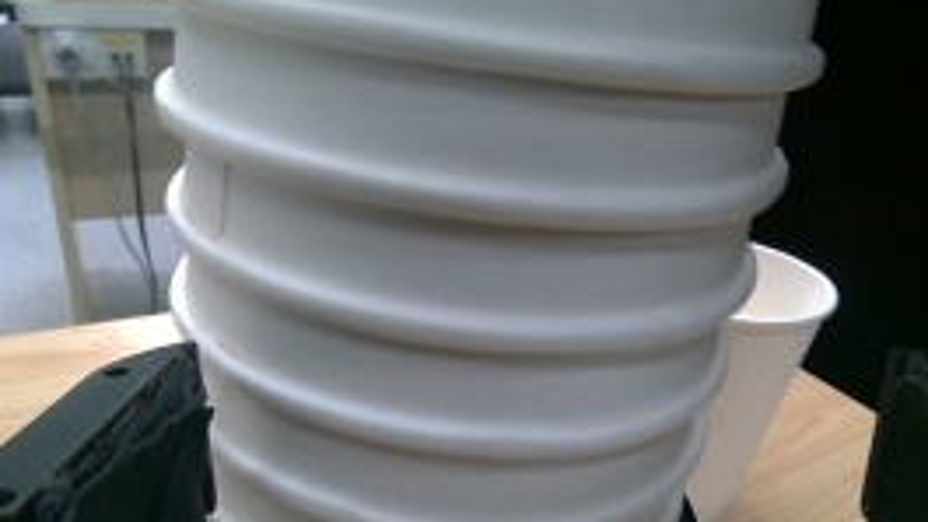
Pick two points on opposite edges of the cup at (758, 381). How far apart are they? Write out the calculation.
Real size ~ 11.8 cm
Opposite edges: (710, 519), (800, 261)
Size in the image = sqrt((800 - 710)**2 + (519 - 261)**2) = 273 px
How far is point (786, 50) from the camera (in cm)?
7.5
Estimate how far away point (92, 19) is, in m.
1.314
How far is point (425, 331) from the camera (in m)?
0.082
